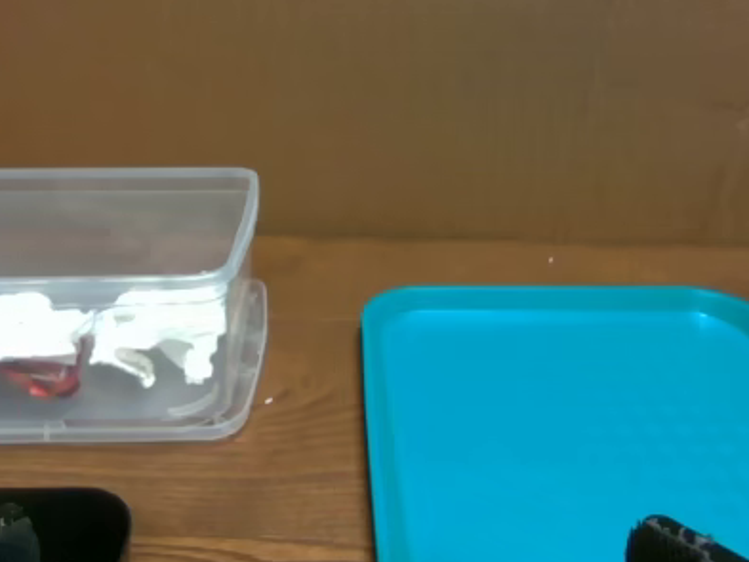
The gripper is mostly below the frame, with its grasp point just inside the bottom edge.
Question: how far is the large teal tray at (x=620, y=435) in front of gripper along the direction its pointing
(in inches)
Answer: 9

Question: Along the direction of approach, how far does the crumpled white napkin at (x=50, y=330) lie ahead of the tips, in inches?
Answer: 9

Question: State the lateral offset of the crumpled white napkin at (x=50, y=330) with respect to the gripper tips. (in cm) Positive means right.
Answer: -15

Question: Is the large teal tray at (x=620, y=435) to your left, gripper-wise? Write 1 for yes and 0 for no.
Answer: 0

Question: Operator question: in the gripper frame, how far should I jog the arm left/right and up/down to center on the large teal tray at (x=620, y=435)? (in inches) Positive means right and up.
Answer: (7, -6)

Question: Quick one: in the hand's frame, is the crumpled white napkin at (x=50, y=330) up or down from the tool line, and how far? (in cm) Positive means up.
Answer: -7

